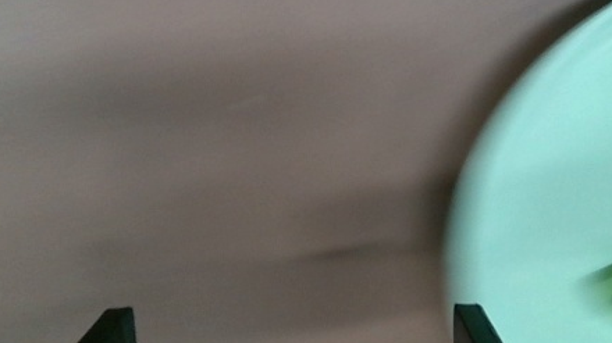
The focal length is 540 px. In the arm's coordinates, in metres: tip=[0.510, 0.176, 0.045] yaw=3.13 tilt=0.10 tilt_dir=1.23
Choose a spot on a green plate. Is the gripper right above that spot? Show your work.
Green plate: pixel (609, 240)
Where the gripper would land: (305, 244)
Gap right in the image ≈ 0.116 m
Gap up in the image ≈ 0.003 m
Image right, in the arm's axes = (cos(yaw), sin(yaw)) = (cos(3.13), sin(3.13)) = (-1.000, 0.012)
Image up, in the arm's axes = (-sin(yaw), cos(yaw)) = (-0.012, -1.000)
Move = gap right × image right + gap up × image up = 0.116 × (-1.000, 0.012) + 0.003 × (-0.012, -1.000) = (-0.116, -0.002) m
Goal = tip + move = (0.510, 0.176) + (-0.116, -0.002) = (0.394, 0.174) m
Distance to move = √((-0.116)² + (-0.002)²) = 0.116 m
Lined up (within 0.02 m)? 0.116 ≥ 0.02, so no
